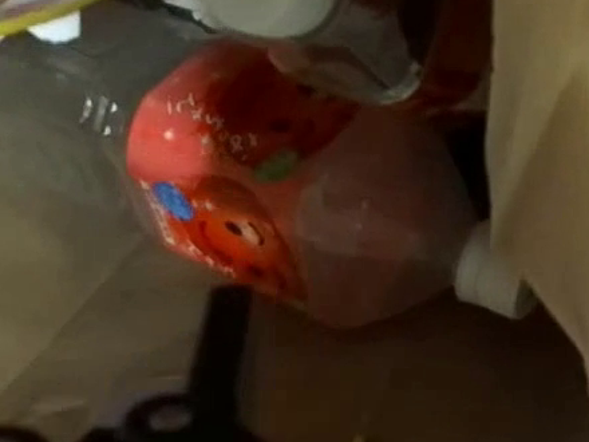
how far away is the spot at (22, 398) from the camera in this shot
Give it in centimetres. 44.1 cm
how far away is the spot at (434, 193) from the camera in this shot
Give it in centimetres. 32.0 cm
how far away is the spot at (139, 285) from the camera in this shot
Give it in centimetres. 50.2 cm
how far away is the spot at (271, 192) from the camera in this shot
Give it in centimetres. 31.7 cm
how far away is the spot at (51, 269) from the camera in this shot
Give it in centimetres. 49.4 cm
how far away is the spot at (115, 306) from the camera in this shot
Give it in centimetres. 49.2 cm
